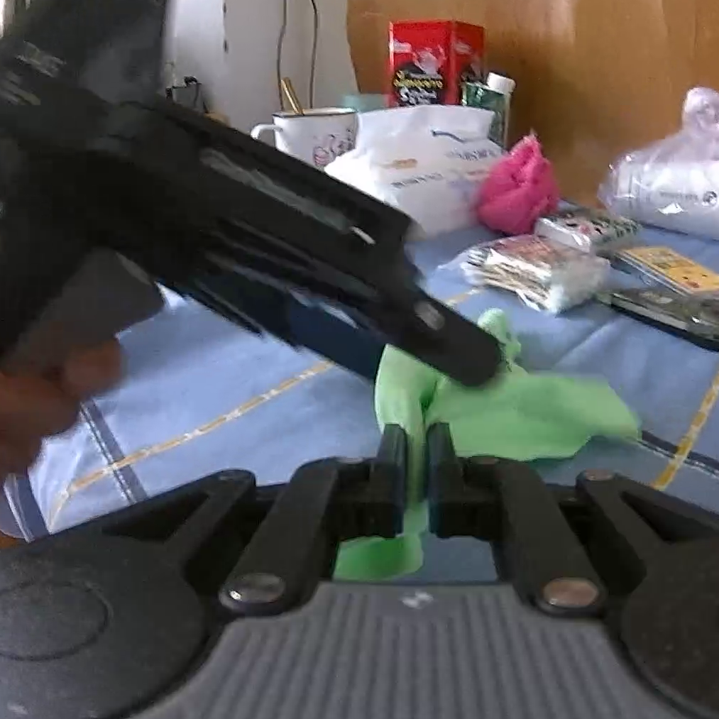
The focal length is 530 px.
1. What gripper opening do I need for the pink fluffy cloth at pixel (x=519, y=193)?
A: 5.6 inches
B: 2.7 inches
B
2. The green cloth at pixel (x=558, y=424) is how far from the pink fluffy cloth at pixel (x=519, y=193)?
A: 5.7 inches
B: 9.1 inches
B
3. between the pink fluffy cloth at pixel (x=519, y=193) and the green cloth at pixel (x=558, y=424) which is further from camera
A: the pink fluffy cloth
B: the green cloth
A
